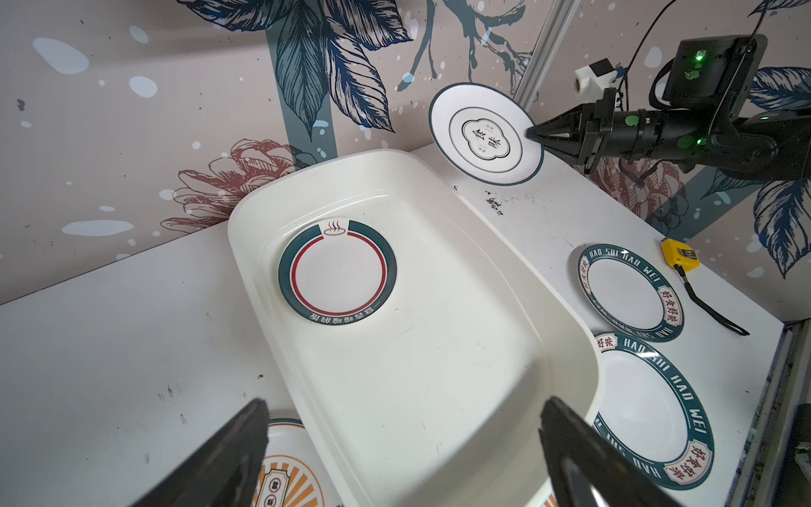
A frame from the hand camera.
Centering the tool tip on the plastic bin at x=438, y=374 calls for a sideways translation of 0.047 m to the right.
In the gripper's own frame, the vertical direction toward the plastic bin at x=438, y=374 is down.
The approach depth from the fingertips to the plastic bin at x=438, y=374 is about 0.205 m.
